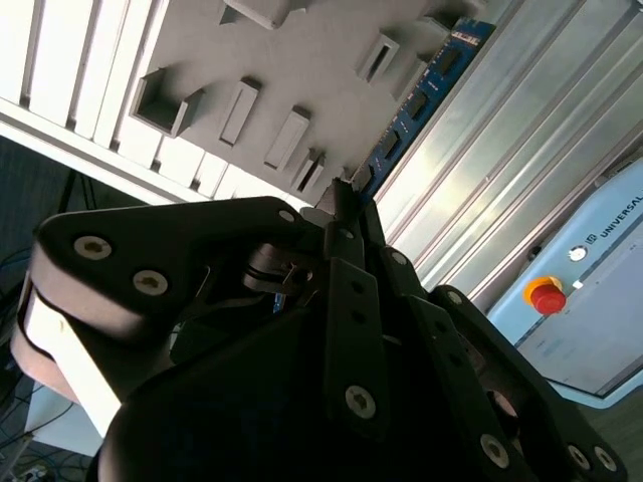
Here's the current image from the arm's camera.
Question: Estimate the grey holder block @ (x=378, y=57)'s real width, not how big it looks in the image.
Answer: The real-world width of the grey holder block @ (x=378, y=57) is close to 0.7 inches.

Question: Guess how far the grey holder block @ (x=378, y=57) is from the lens.
Answer: The depth of the grey holder block @ (x=378, y=57) is 11.7 inches.

